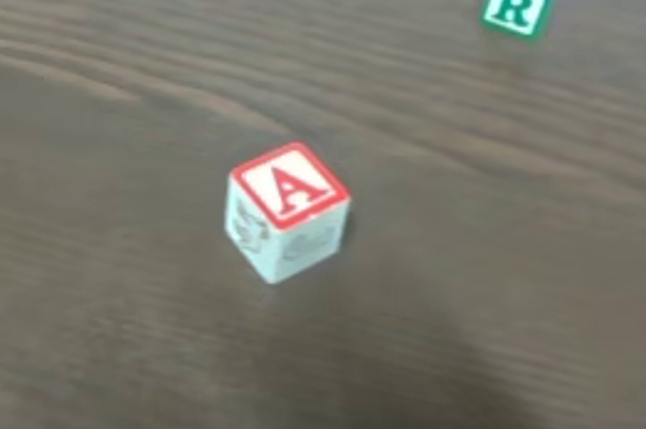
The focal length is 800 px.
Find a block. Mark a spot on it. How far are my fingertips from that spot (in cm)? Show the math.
Where the fingertips would meet: at (279, 410), depth ≈ 9.5 cm
Block: at (289, 198), depth ≈ 26.2 cm
Forward = object depth − fingertip depth = 26.2 − 9.5 = 16.7 cm
Right of the fingertips ≈ 0.2 cm
Down from the fingertips ≈ -1.0 cm
Straight-line distance = √(forward² + right² + down²) = √(16.7² + 0.2² + (-1.0)²) = 16.7 cm
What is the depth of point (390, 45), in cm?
37.5
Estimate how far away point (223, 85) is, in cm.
34.2
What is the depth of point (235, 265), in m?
0.28
